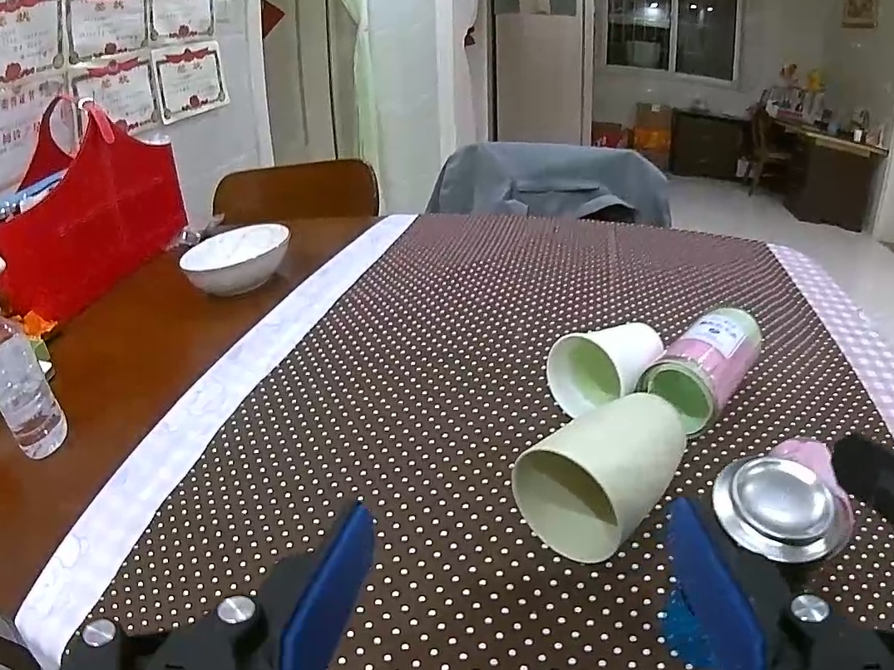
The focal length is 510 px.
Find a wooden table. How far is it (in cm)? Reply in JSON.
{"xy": [125, 359], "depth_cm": 48.6}
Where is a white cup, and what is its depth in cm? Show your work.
Position in the image: (603, 367)
Edge pixels: (549, 386), (659, 336)
Span in the image = √((659 − 549)² + (386 − 336)²) = 121 px
Physical span ≈ 10.2 cm
Distance = focal length × physical span ÷ span in the image = 510 × 10.2 ÷ 121 = 43.0 cm
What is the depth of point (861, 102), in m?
3.19
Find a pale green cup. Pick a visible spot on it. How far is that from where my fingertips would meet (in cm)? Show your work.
Where the fingertips would meet: at (518, 507), depth ≈ 13.1 cm
Pale green cup: at (599, 475), depth ≈ 26.0 cm
Forward = object depth − fingertip depth = 26.0 − 13.1 = 12.9 cm
Right of the fingertips ≈ 4.2 cm
Down from the fingertips ≈ 1.8 cm
Straight-line distance = √(forward² + right² + down²) = √(12.9² + 4.2² + 1.8²) = 13.7 cm
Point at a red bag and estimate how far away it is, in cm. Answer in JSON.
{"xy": [91, 226], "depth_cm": 60.8}
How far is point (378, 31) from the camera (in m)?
1.94
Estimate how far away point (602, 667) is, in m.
0.24
